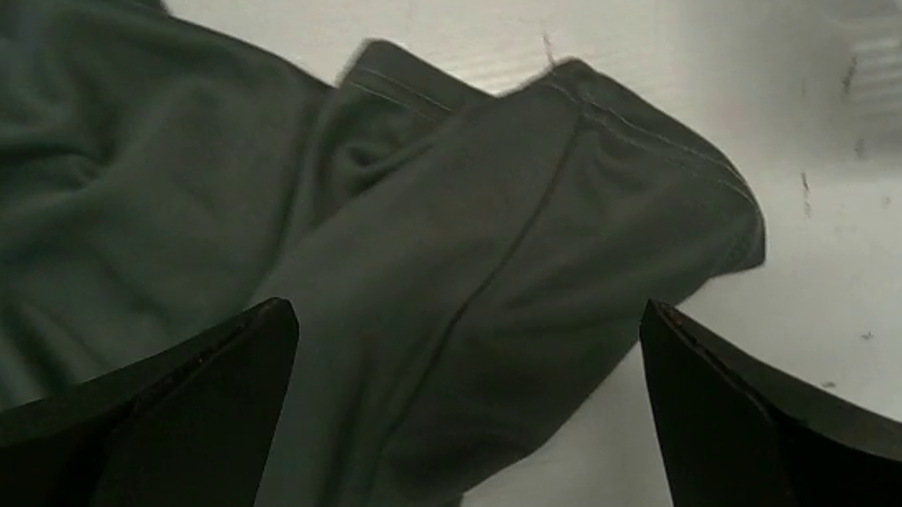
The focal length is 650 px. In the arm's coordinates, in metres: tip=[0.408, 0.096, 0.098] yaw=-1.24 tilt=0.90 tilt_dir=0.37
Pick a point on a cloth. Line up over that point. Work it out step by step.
Cloth: at (466, 245)
Going straight down, the gripper lands at: (487, 297)
Gap right in the image ≈ -0.006 m
Gap up in the image ≈ 0.018 m
Image right, in the arm's axes = (cos(yaw), sin(yaw)) = (cos(-1.24), sin(-1.24)) = (0.325, -0.946)
Image up, in the arm's axes = (-sin(yaw), cos(yaw)) = (0.946, 0.325)
Move = gap right × image right + gap up × image up = -0.006 × (0.325, -0.946) + 0.018 × (0.946, 0.325) = (0.015, 0.012) m
Goal = tip + move = (0.408, 0.096) + (0.015, 0.012) = (0.423, 0.108) m
Length of the move = √(0.015² + 0.012²) = 0.019 m
Lined up before the move (within 0.02 m)? 0.019 < 0.02, so yes
